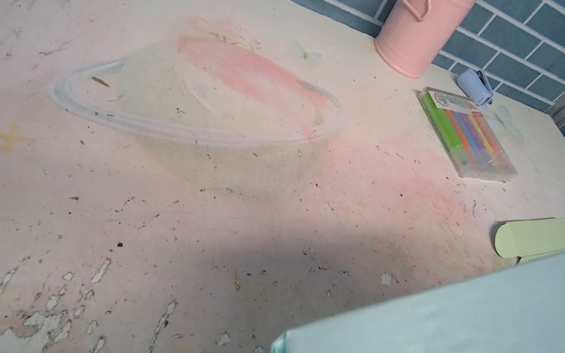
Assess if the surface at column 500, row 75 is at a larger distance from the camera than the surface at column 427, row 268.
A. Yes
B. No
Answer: A.
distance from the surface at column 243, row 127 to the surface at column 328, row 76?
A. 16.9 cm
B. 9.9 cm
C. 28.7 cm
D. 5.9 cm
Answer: A.
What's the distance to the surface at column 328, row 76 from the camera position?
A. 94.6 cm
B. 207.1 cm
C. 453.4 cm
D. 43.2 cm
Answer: D.
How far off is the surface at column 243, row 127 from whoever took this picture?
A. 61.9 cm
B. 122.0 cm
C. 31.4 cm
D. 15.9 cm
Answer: C.
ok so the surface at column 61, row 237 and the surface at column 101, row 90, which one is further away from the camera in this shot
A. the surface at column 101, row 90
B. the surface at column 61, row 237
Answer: A.
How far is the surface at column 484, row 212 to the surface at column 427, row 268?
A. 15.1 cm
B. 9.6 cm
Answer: A.
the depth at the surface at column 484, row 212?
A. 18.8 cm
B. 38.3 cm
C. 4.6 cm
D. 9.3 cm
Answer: B.
